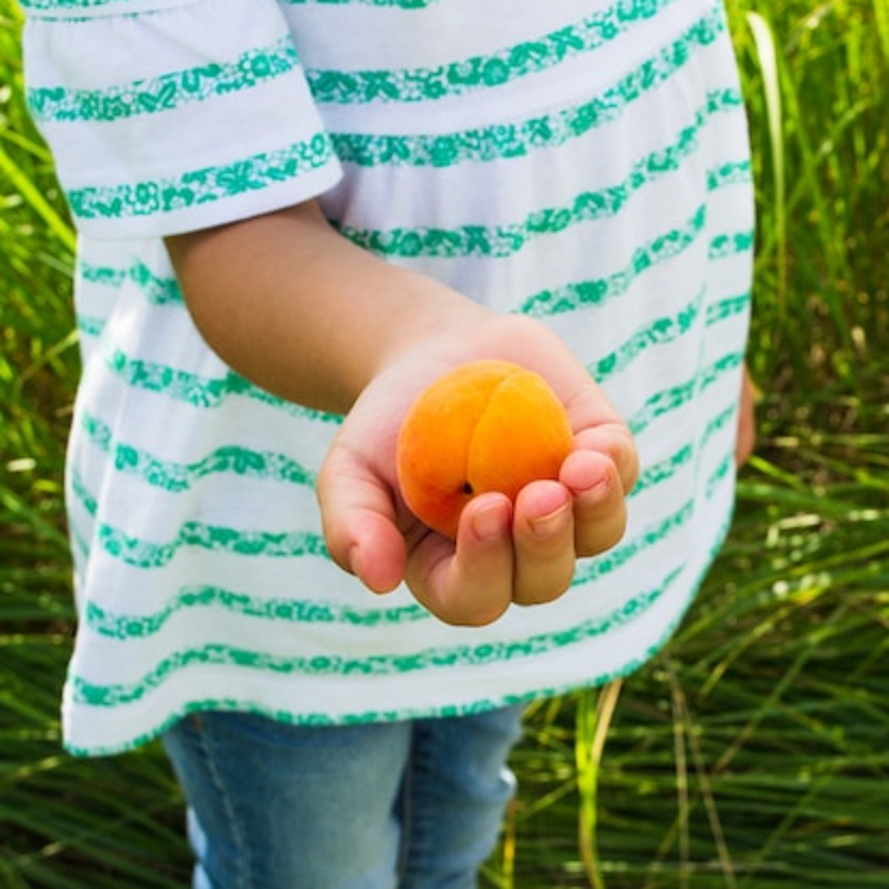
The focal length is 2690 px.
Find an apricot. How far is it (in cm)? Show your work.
Position in the image: (478, 440)
Edge pixels: (401, 491), (551, 390)
Size in the image = √((551 - 401)² + (491 - 390)²) = 181 px
Real size ≈ 4.5 cm
Depth = focal length × real size / size in the image = 2690 × 4.5 / 181 = 66.9 cm
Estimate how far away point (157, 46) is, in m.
0.759
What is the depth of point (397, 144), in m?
0.831
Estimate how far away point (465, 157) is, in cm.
83.8
